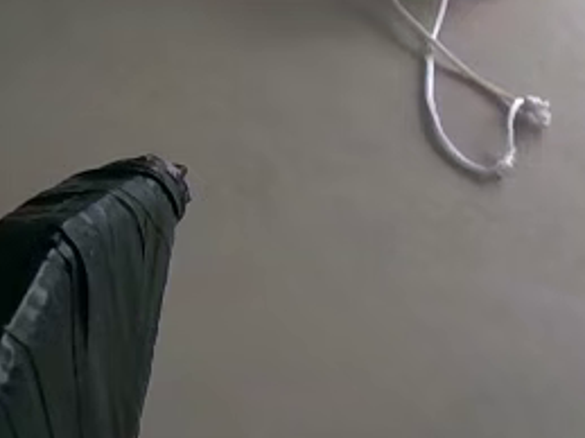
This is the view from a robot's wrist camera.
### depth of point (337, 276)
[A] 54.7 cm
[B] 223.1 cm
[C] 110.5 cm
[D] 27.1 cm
[D] 27.1 cm

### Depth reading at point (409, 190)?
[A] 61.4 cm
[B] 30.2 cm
[B] 30.2 cm

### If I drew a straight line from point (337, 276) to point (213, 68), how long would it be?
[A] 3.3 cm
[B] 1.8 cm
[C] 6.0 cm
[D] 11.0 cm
[D] 11.0 cm

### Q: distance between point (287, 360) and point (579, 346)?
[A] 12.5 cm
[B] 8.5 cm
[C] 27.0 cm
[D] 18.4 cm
[B] 8.5 cm

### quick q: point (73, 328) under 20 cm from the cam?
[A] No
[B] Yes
[B] Yes

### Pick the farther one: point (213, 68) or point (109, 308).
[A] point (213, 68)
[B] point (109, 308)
[A] point (213, 68)

